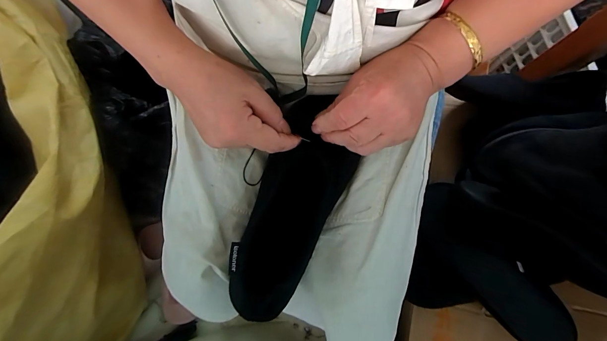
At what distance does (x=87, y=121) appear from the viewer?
53.1cm

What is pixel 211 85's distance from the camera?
264 mm

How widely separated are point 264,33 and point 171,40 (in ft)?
0.274

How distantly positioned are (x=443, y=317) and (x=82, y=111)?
69.2 centimetres

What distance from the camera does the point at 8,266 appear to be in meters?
0.365

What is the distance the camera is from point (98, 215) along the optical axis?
52.3cm

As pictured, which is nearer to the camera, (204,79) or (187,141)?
(204,79)

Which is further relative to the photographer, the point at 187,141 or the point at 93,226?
the point at 93,226

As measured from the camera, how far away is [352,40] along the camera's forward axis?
0.718 ft

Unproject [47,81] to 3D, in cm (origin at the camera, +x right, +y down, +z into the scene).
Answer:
(-41.6, -14.5, 49.0)

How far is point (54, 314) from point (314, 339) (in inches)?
19.90

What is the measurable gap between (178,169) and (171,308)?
47.2cm

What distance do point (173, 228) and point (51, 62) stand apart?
1.343 feet

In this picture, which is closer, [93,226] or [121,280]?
[93,226]

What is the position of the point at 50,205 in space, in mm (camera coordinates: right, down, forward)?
(-343, 48, 409)

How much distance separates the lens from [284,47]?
0.265 metres

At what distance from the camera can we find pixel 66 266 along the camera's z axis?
0.461 meters

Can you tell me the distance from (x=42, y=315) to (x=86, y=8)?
0.436 m

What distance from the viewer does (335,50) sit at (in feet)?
0.732

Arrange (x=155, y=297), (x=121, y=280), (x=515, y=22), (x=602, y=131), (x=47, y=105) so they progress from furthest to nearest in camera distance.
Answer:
(x=155, y=297)
(x=121, y=280)
(x=47, y=105)
(x=602, y=131)
(x=515, y=22)

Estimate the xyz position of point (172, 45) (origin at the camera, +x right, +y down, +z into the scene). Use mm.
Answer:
(-113, -108, 261)

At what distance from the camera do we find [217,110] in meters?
0.264

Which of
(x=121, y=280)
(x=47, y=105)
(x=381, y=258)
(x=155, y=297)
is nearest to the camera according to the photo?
(x=381, y=258)
